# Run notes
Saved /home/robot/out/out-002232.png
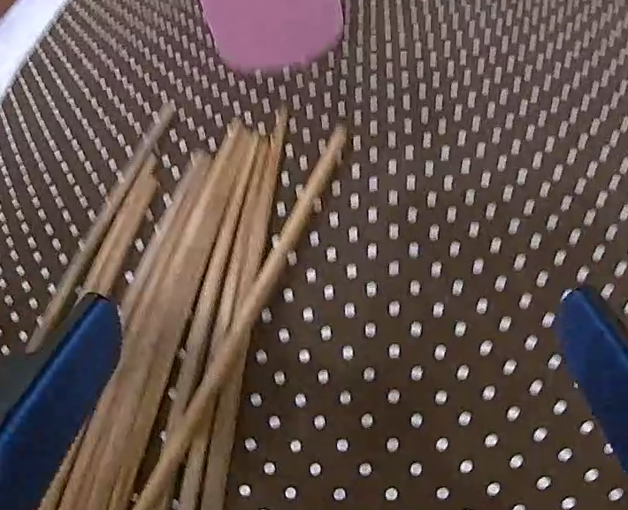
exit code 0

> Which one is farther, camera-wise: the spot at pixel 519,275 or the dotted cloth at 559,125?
The dotted cloth at 559,125.
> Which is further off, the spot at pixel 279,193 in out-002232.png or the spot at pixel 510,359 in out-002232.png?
The spot at pixel 279,193 in out-002232.png.
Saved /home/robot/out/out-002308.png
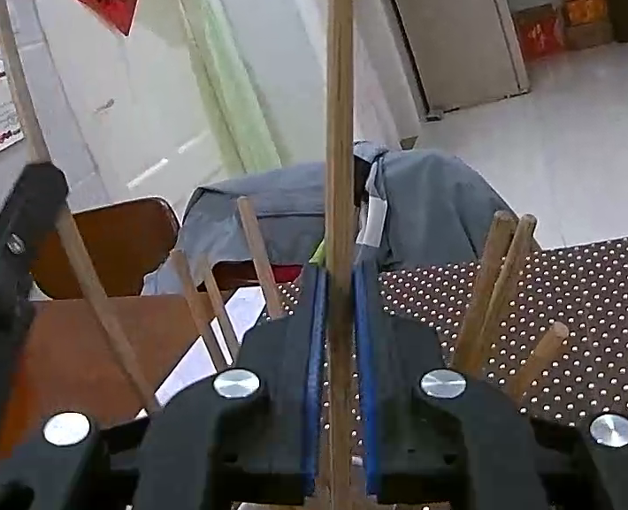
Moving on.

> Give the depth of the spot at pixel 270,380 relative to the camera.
9.1 cm.
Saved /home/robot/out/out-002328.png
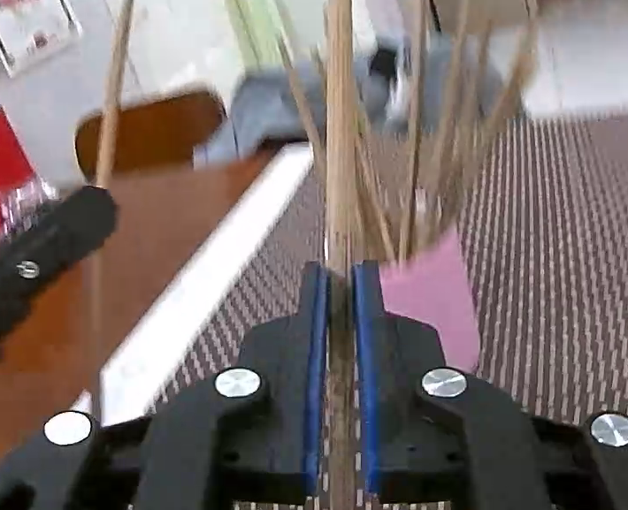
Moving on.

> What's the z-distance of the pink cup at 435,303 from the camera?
30.7 cm.
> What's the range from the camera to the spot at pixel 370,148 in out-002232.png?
26.0 cm.
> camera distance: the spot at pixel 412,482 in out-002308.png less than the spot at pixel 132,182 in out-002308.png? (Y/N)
Y.
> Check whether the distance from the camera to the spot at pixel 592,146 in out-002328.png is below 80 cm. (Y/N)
Y.
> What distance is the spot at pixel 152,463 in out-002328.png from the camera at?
7.0 cm.
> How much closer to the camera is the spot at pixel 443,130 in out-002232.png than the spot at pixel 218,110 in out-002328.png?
69.2 cm.
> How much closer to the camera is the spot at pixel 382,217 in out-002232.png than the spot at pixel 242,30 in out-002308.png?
176.0 cm.
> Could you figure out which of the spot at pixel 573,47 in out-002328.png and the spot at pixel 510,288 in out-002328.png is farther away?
The spot at pixel 573,47 in out-002328.png.
